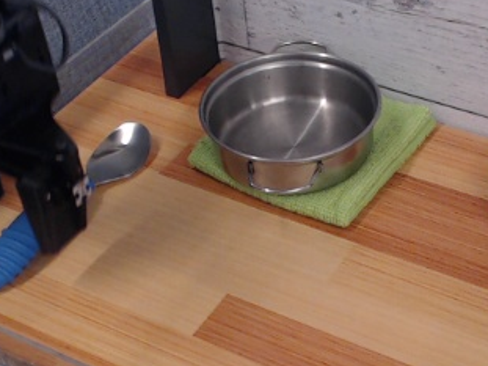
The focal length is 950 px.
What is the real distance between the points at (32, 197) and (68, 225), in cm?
3.6
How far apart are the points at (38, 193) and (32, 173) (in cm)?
1.0
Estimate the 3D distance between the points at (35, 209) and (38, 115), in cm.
4.2
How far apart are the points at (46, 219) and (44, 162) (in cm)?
2.7
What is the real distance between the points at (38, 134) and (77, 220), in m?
0.06
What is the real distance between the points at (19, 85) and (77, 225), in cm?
7.5
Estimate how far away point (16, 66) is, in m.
0.42
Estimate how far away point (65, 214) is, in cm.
45.5
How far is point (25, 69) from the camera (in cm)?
42.3
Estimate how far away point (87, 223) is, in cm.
46.6
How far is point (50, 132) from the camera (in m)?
0.42
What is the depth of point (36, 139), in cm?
41.9
